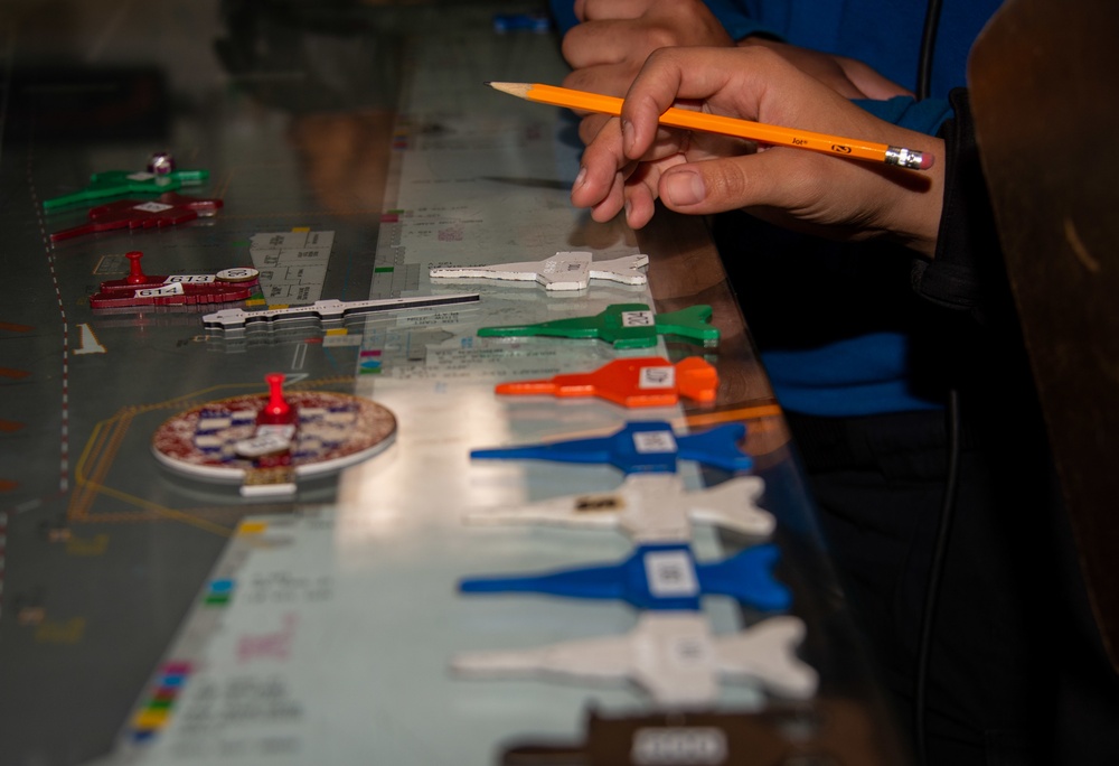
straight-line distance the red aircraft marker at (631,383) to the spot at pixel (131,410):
18 cm
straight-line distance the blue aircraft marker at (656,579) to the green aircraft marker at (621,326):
17 cm
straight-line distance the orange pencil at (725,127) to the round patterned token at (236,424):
24 cm
